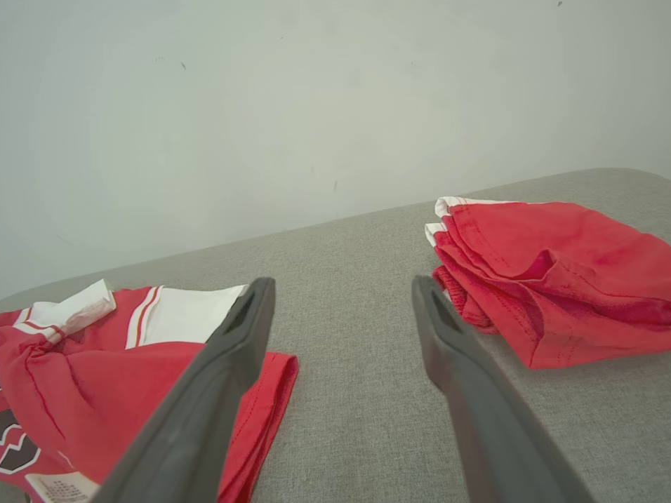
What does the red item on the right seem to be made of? It seems to be made of soft fabric.
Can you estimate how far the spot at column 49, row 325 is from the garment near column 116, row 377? The distance is about 14.4 cm.
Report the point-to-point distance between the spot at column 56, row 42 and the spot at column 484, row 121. Best guess: 68.4 cm.
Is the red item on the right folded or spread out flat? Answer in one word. Folded
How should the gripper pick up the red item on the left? Pinch a loose edge of the cloth gently and lift it slowly so it doesn't snag or drag.
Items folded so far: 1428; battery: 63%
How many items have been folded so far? 1428 items
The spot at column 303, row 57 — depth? Roughly 51.8 cm.
